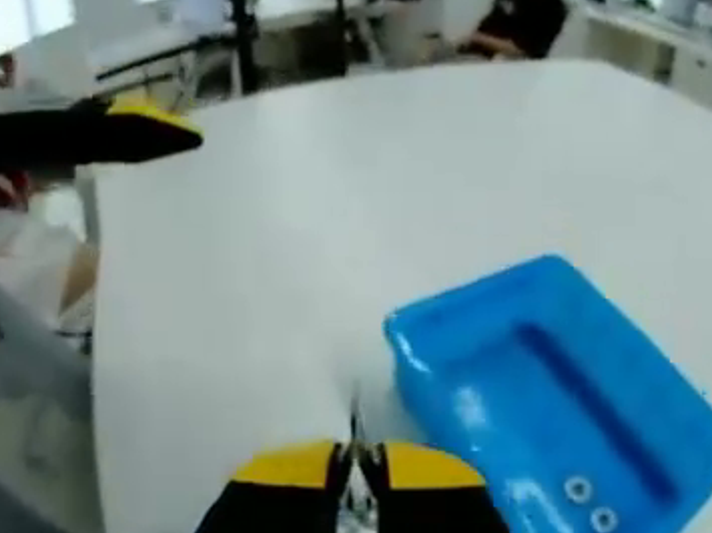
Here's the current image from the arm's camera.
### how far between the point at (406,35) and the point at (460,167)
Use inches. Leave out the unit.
83.6

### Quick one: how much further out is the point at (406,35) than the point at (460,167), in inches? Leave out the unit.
68.0

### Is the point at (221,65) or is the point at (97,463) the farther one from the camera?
point at (221,65)

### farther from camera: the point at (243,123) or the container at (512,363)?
point at (243,123)

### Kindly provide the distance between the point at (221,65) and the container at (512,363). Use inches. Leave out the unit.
80.4

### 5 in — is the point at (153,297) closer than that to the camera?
No.

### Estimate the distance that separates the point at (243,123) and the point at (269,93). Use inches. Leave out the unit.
5.6

